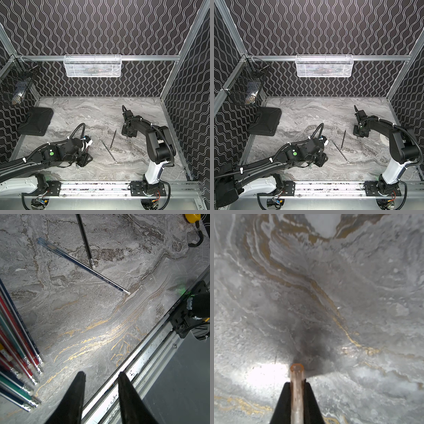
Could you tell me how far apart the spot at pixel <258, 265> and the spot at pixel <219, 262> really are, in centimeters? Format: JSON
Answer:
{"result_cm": 2.5}
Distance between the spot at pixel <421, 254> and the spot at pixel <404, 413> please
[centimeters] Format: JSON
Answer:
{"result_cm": 12.0}
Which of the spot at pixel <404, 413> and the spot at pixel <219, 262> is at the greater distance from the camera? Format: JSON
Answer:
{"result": "spot at pixel <404, 413>"}
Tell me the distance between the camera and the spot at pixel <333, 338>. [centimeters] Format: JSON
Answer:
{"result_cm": 9.7}
